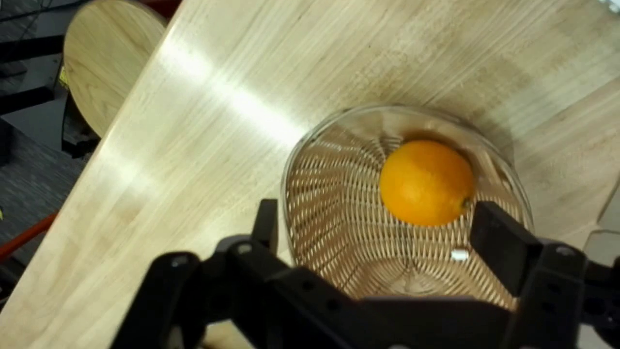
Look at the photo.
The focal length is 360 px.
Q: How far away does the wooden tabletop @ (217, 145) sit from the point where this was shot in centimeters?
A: 31.9 cm.
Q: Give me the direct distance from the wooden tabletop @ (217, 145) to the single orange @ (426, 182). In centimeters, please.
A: 19.1 cm.
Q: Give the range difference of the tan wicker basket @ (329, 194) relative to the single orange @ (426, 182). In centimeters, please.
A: 6.8 cm.
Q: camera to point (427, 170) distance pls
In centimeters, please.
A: 20.6 cm.
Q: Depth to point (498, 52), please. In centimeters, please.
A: 21.9 cm.
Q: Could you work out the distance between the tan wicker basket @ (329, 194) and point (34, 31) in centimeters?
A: 159.0 cm.
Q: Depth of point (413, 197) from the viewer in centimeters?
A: 20.9 cm.
